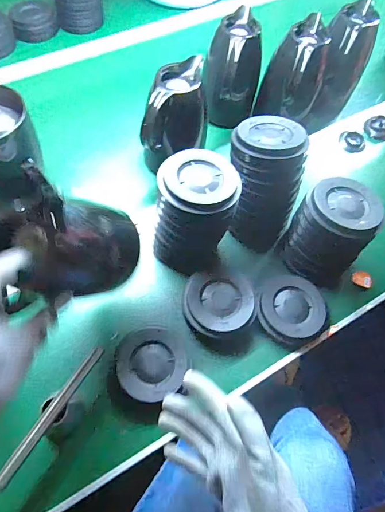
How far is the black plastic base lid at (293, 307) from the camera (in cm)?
58.5
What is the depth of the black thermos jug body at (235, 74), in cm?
72.0
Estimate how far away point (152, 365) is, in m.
0.53
